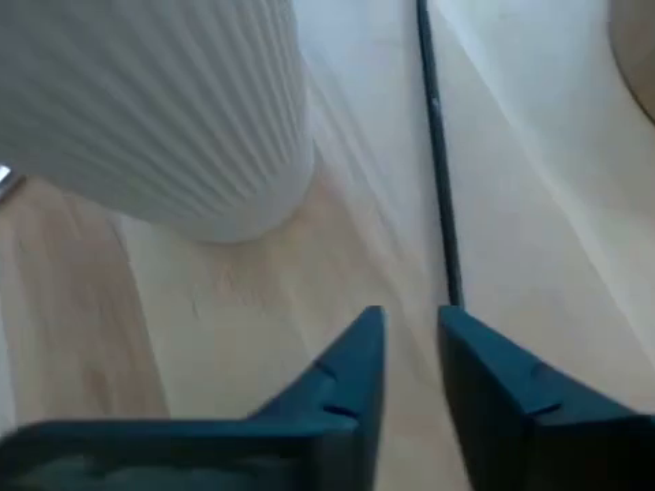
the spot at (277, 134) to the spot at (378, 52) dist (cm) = 7.9
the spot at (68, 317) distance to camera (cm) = 14.9
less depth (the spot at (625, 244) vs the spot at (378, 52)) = spot at (625, 244)
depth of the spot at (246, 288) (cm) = 14.3
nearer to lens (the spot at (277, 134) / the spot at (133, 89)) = spot at (133, 89)
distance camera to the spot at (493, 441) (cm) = 6.7
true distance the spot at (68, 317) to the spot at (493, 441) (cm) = 13.6
